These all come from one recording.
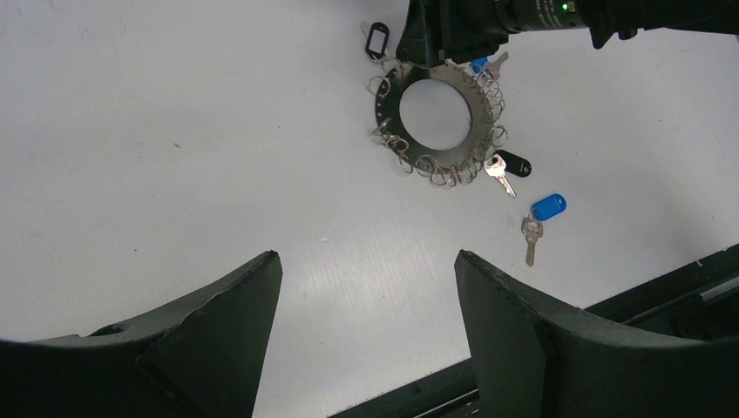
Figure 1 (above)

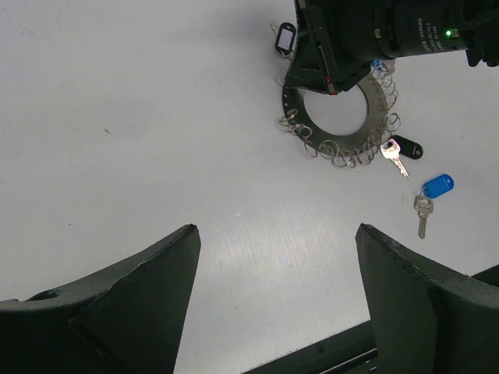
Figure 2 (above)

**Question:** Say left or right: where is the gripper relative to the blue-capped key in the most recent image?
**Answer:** left

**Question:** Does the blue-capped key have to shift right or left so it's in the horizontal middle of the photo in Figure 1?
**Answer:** left

